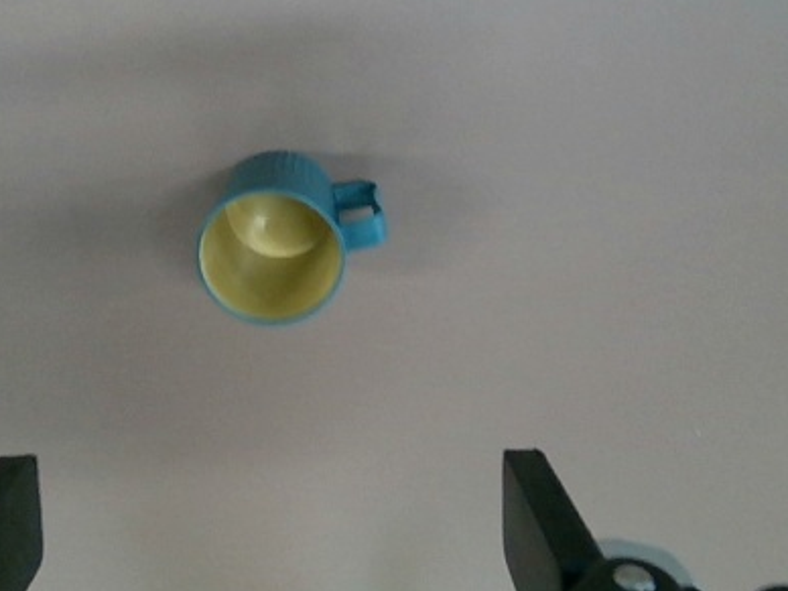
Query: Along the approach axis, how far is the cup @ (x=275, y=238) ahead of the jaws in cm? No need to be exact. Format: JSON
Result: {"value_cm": 36}
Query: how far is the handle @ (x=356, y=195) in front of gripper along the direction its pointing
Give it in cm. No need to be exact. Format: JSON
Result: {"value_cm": 35}
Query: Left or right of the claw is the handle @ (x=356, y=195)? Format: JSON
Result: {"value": "right"}
